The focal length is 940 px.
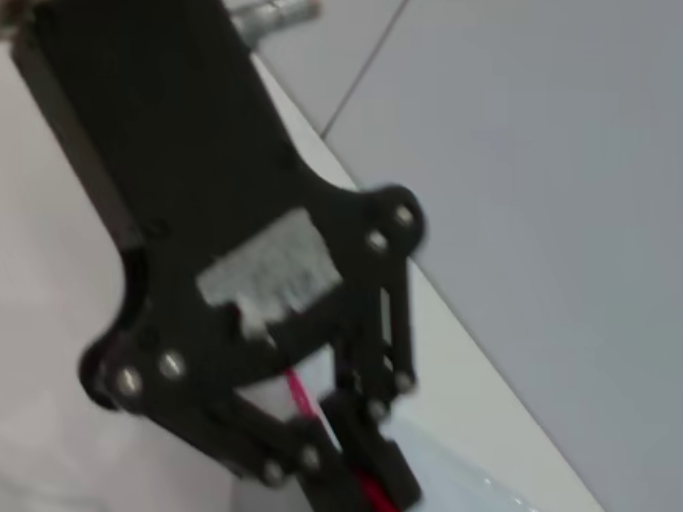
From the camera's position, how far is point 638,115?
46.0cm

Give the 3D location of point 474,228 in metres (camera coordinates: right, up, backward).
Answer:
(0.075, 0.015, -0.540)

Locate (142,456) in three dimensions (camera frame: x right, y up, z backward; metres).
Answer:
(-0.076, -0.077, -0.354)

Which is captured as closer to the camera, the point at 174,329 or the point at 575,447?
the point at 174,329

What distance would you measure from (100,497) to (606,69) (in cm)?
31.0

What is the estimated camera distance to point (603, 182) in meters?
0.48

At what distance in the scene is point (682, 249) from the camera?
0.45 metres

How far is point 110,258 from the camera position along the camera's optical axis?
422mm

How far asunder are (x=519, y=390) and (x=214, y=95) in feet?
1.27

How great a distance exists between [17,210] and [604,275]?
28.6 cm

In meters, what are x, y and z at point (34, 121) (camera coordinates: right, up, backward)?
(-0.151, 0.066, -0.463)

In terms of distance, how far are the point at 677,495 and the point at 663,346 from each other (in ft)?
0.24

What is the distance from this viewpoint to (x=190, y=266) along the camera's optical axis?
0.18 metres

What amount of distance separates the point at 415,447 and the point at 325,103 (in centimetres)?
26.1

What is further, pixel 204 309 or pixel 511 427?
pixel 511 427

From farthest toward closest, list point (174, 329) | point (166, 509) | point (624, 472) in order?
point (624, 472) > point (166, 509) > point (174, 329)

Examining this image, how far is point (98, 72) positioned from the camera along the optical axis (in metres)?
0.17

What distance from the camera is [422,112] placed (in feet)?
1.82

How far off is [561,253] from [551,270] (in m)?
0.01

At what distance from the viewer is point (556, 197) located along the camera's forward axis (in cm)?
49.8

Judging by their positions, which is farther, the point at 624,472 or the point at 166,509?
the point at 624,472

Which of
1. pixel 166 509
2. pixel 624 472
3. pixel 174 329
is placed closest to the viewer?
pixel 174 329

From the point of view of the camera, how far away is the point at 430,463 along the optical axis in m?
0.44
